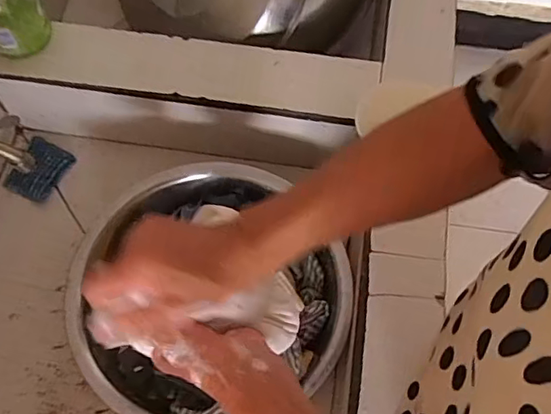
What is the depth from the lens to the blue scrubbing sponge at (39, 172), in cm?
81.8
